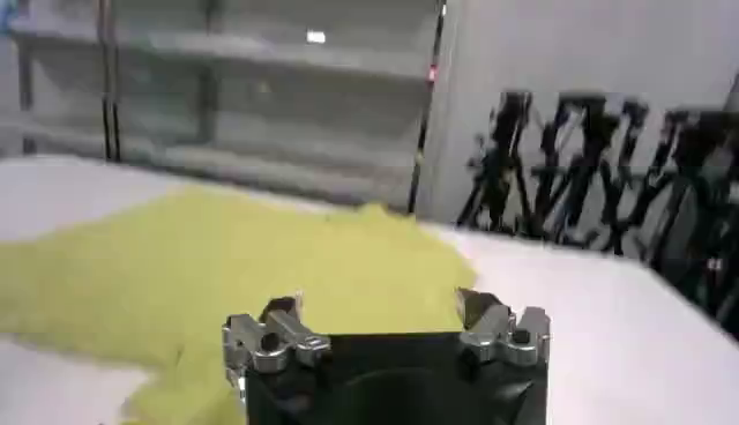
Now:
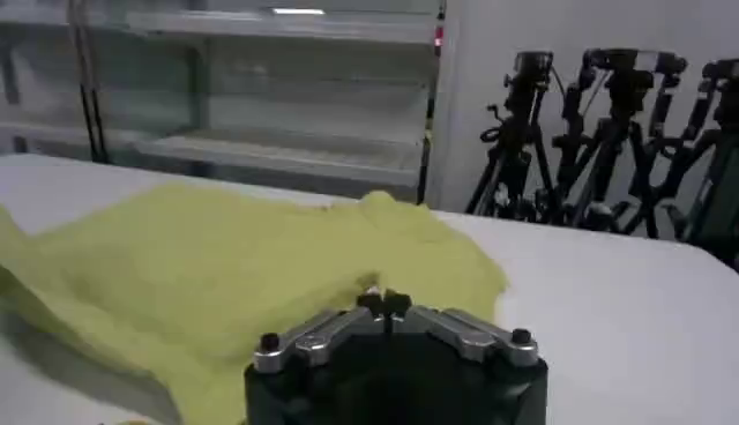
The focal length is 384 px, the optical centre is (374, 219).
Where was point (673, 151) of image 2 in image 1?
[638, 188]
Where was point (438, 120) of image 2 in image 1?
[429, 146]
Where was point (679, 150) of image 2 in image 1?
[643, 187]
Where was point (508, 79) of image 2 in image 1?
[493, 112]
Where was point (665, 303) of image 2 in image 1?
[599, 305]
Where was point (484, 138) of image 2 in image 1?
[470, 164]
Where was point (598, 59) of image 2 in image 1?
[572, 103]
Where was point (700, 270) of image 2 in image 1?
[634, 284]
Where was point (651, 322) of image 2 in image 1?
[584, 318]
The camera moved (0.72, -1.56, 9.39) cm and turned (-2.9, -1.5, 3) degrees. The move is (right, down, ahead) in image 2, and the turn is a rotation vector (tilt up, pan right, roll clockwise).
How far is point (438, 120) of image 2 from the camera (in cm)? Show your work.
Same point in image 1: (429, 146)
Lens distortion: small
Corrected for the turn = (429, 146) rotated by (2.9, 1.5, -3) degrees = (435, 122)
Disparity in x = 435 - 438 = -3 px, too small to triangulate
Estimated depth ≈ 136.3 cm
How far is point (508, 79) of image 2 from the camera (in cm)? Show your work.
Same point in image 1: (493, 112)
Lens distortion: small
Corrected for the turn = (493, 112) rotated by (2.9, 1.5, -3) degrees = (500, 83)
Disparity in x = 500 - 508 = -8 px, too small to triangulate
Estimated depth ≈ 107.7 cm
